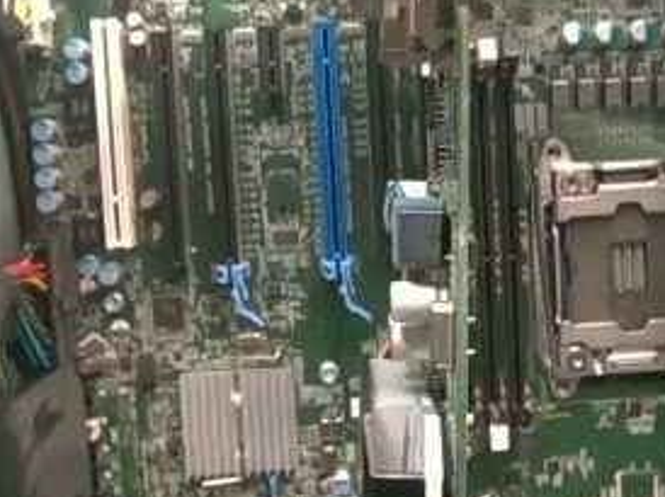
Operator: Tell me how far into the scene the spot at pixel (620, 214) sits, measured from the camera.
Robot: 37.2 cm
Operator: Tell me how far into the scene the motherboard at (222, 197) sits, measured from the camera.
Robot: 37.3 cm
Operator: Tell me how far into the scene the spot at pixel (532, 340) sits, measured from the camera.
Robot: 37.8 cm
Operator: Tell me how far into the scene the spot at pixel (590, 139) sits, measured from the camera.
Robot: 37.2 cm
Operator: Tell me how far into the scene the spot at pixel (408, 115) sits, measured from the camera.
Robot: 37.0 cm
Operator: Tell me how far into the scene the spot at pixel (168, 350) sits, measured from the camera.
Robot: 37.9 cm
